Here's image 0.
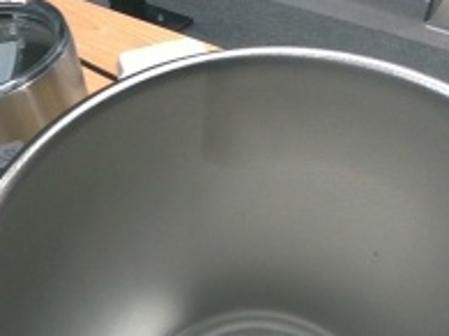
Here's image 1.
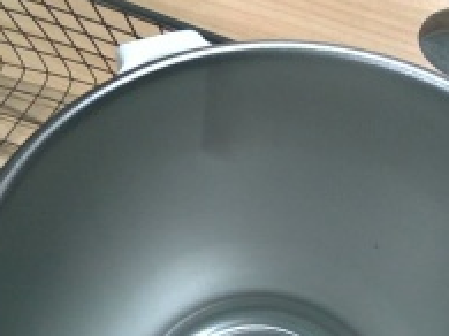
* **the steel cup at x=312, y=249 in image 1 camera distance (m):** 0.10
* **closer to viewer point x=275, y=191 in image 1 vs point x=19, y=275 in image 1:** point x=19, y=275 in image 1
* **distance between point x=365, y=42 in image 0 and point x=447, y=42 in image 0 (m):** 0.27
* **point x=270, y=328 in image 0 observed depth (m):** 0.11
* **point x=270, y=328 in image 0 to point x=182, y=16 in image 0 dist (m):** 1.75
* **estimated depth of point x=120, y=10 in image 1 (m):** 0.15
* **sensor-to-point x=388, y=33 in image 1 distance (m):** 0.24
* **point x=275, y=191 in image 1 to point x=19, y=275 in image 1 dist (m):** 0.05
